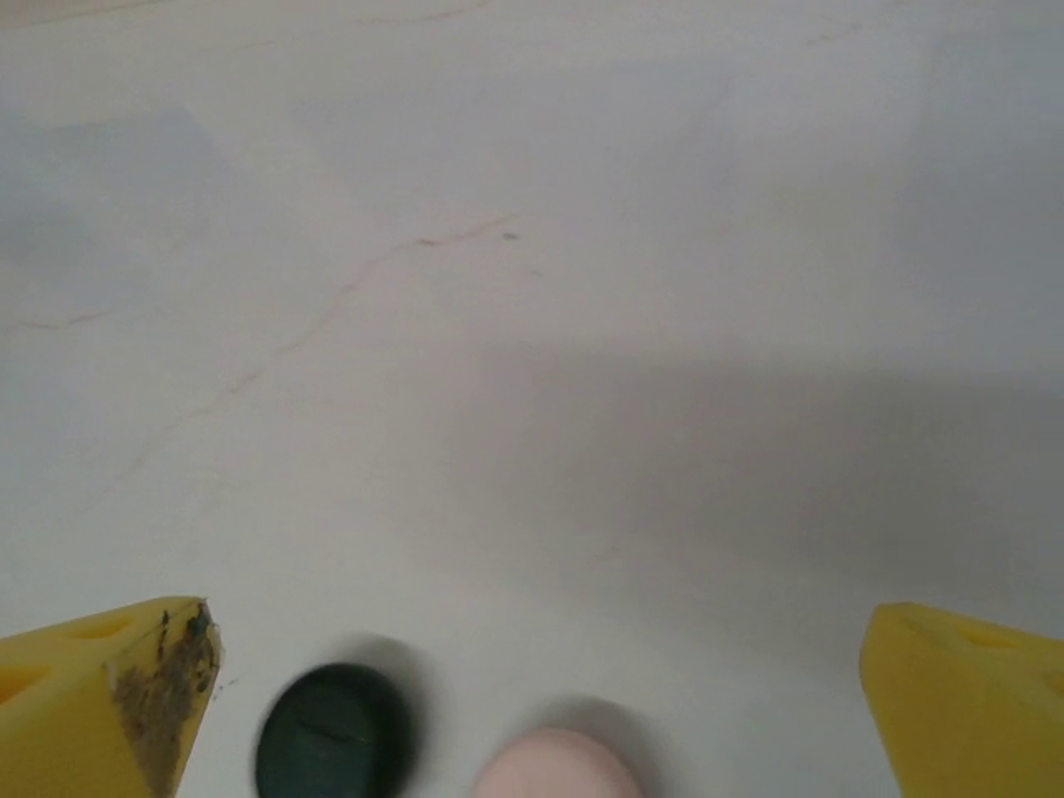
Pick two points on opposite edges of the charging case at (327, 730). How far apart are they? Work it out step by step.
Real size ≈ 4.4 cm
Endpoints: (261, 730), (409, 730)
Size in the image = 409 - 261 = 148 px
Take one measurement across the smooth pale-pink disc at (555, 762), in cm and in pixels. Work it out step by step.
Real size ≈ 3.5 cm
Endpoints: (489, 762), (624, 762)
Size in the image = 624 - 489 = 135 px
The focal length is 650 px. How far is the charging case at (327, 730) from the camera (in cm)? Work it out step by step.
Distance from the camera = focal length * real size / size in the image = 650 * 4.4 / 148 = 19.3 cm
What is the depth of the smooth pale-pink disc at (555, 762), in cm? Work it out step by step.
Distance from the camera = focal length * real size / size in the image = 650 * 3.5 / 135 = 16.9 cm
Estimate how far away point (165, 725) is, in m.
0.083
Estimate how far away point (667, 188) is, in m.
0.266
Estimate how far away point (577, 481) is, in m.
0.220
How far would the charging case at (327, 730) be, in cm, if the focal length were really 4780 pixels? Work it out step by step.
Distance from the camera = focal length * real size / size in the image = 4780 * 4.4 / 148 = 142.1 cm
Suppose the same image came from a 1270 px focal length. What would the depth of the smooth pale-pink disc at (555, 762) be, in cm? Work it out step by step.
Distance from the camera = focal length * real size / size in the image = 1270 * 3.5 / 135 = 32.9 cm
